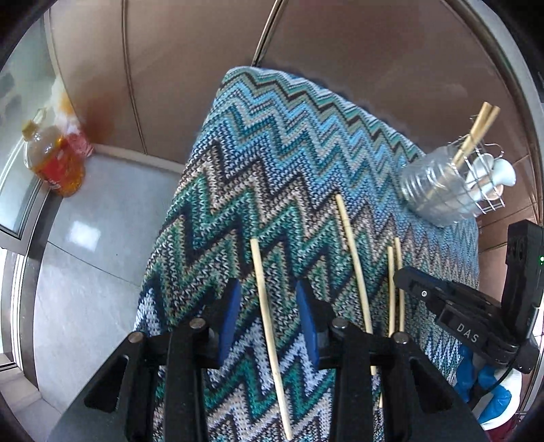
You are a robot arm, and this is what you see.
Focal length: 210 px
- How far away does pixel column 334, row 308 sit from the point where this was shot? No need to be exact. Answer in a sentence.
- In camera coordinates, pixel column 334, row 308 has a depth of 17 centimeters.
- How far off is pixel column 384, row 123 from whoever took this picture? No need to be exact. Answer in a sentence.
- Pixel column 384, row 123 has a depth from the camera of 28 centimeters.
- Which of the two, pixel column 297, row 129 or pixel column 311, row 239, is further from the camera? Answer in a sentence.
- Between pixel column 297, row 129 and pixel column 311, row 239, the more distant from the lens is pixel column 297, row 129.
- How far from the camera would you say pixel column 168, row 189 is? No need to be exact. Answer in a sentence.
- Along the camera's viewing axis, pixel column 168, row 189 is 61 centimeters out.
